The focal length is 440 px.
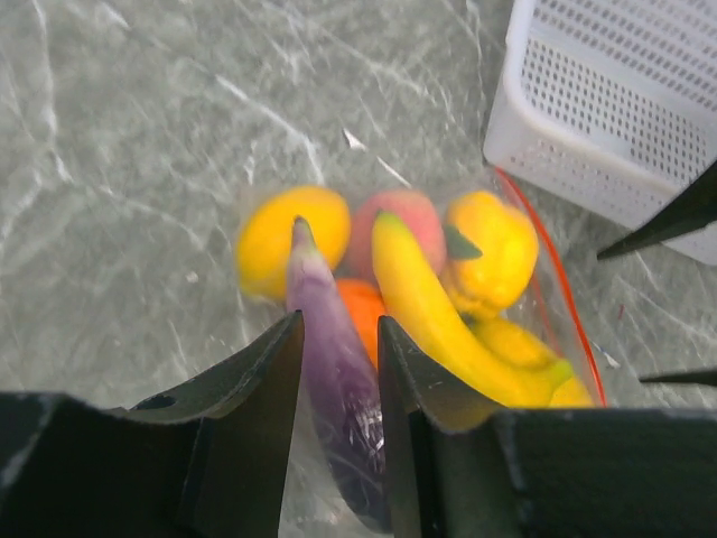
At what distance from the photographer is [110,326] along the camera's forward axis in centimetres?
28.9

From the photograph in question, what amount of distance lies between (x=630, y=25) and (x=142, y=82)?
48.1 cm

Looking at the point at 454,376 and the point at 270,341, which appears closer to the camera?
the point at 454,376

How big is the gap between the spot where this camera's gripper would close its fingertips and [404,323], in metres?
0.11

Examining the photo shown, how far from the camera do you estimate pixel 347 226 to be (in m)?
0.29

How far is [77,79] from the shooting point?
0.33m

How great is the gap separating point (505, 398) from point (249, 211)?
8.80 inches

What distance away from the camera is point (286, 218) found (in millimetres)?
268

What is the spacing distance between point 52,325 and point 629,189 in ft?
1.40

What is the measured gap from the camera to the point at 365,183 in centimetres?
37.2

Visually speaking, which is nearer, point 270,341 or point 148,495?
point 148,495

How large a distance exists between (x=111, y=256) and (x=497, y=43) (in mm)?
429

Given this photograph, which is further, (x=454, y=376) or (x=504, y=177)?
(x=504, y=177)

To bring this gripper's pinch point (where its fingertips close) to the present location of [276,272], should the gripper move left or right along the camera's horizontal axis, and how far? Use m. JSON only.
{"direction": "left", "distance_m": 0.043}

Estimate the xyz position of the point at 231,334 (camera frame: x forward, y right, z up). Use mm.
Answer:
(308, -88, -44)

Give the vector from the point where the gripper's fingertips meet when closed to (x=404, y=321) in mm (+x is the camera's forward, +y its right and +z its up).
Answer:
(106, 34, -11)

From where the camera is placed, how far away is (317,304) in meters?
0.22

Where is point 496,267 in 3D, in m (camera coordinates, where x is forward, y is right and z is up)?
(0.297, 0.095, 0.003)

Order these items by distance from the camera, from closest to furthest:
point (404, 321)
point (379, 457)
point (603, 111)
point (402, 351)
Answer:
point (402, 351) < point (379, 457) < point (404, 321) < point (603, 111)

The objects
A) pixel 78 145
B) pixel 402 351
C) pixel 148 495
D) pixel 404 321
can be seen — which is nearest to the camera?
pixel 148 495

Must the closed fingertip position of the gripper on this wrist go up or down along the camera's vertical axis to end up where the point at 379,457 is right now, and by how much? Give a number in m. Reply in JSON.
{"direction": "down", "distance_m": 0.065}

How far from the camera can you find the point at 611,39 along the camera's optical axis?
18.35 inches

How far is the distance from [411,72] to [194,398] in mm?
413

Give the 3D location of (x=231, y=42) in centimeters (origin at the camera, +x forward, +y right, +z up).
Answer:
(37.7, -10.9, 19.9)

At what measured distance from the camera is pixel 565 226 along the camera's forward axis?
41.6 cm

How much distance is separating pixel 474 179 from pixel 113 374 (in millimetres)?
329

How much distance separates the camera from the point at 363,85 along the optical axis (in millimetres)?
401
